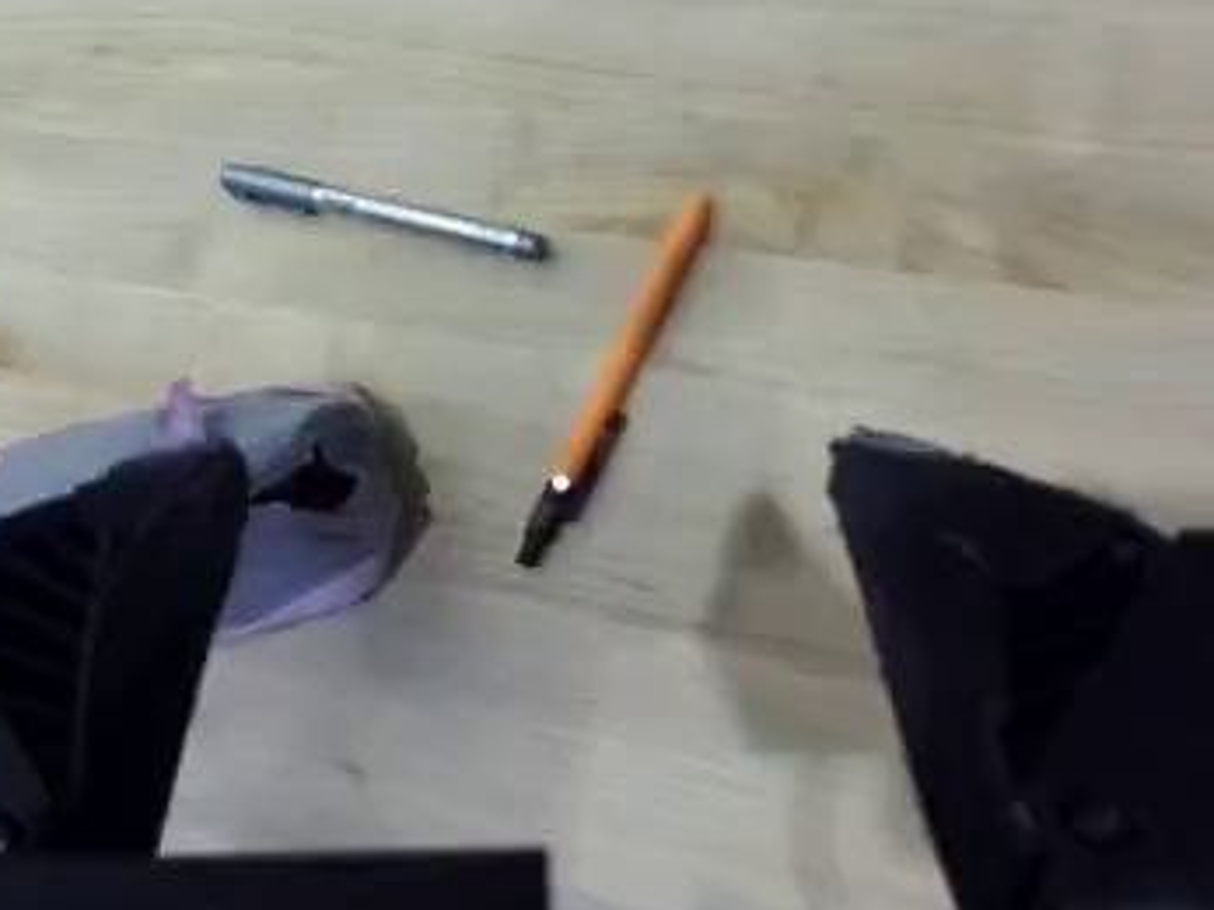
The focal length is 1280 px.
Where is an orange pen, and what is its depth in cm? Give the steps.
Location: (596, 428)
Edge pixels: (532, 565), (705, 198)
Span in pixels = √((705 − 532)² + (565 − 198)²) = 406 px
Real span ≈ 14.5 cm
Distance from the camera = focal length × real span / span in pixels = 1280 × 14.5 / 406 = 45.7 cm
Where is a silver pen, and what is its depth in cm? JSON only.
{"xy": [271, 187], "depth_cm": 51.2}
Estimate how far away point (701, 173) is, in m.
0.464
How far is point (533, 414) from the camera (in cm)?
47.1
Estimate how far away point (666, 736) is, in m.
0.438
